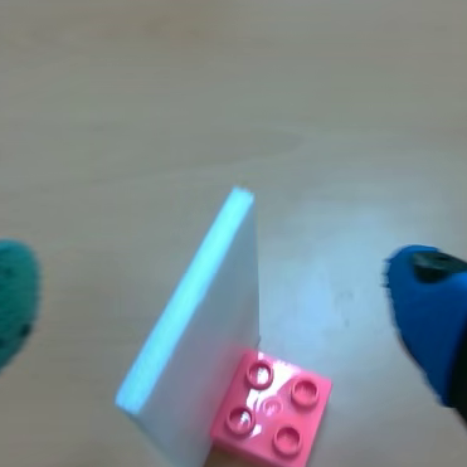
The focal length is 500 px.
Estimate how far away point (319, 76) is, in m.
0.280
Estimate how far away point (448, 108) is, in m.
0.267
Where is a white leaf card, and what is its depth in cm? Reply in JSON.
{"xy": [194, 329], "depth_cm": 10.1}
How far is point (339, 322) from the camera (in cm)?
20.0
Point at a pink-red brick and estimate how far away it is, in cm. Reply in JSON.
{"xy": [273, 410], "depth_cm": 16.0}
